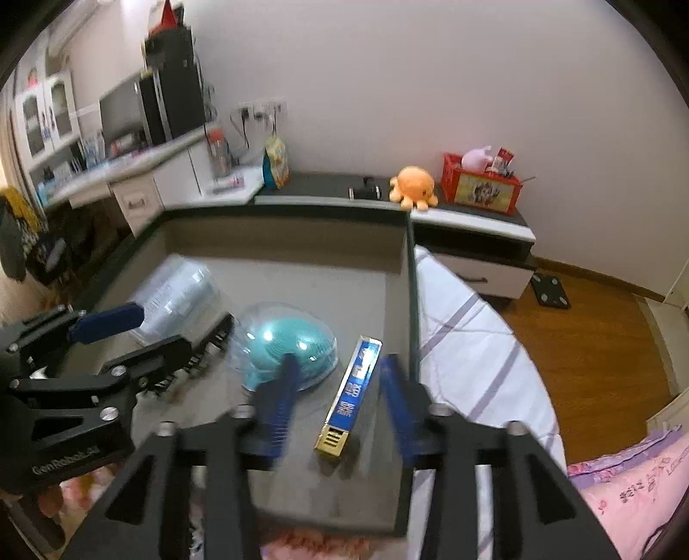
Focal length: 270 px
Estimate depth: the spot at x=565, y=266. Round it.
49 inches
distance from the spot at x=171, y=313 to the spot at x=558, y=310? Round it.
63 inches
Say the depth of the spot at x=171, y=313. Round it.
7 inches
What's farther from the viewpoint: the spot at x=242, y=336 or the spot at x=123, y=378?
The spot at x=242, y=336
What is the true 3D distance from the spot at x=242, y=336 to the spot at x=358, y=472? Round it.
4 inches
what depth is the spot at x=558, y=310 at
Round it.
42 inches
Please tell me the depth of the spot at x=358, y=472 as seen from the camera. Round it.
5 inches
